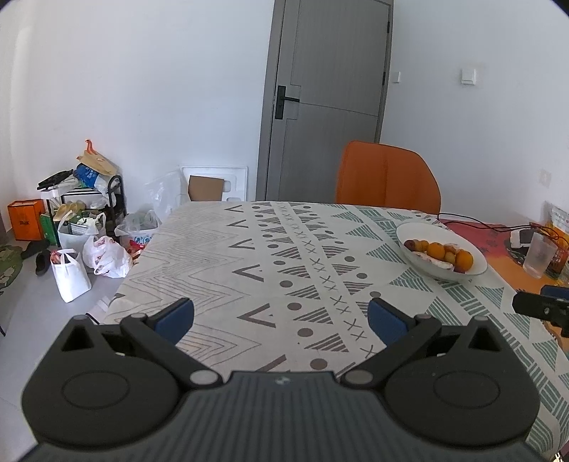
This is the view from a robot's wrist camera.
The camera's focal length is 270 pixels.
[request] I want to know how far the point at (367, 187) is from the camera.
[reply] Roughly 0.908 m.
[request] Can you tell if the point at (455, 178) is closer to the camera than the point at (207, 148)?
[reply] Yes.
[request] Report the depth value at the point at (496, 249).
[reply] Roughly 0.563 m.
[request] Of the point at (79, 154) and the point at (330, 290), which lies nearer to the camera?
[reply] The point at (330, 290).
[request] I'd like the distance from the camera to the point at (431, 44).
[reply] Roughly 1.059 m.
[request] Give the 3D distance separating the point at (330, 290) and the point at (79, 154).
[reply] Roughly 2.016 m.
